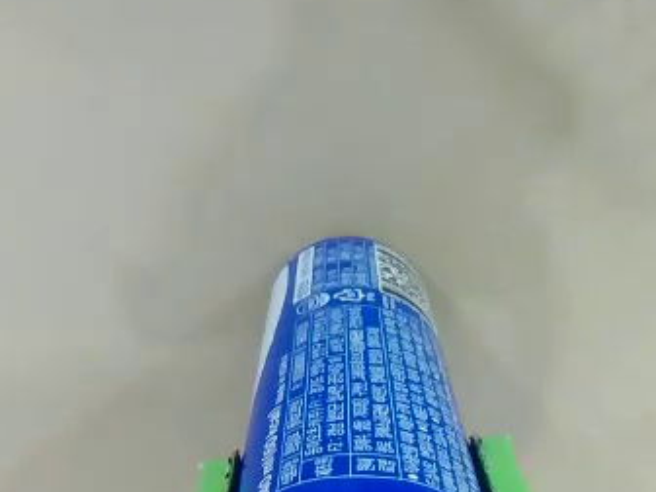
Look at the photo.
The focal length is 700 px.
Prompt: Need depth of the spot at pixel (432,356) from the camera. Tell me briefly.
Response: From where the picture was taken, the spot at pixel (432,356) is about 6.5 inches away.

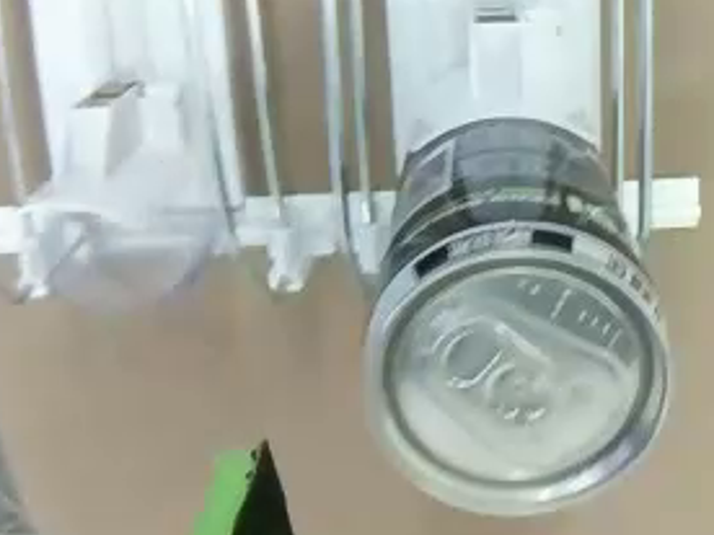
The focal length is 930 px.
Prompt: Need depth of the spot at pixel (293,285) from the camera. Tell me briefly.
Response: From where the picture was taken, the spot at pixel (293,285) is about 12.5 inches away.

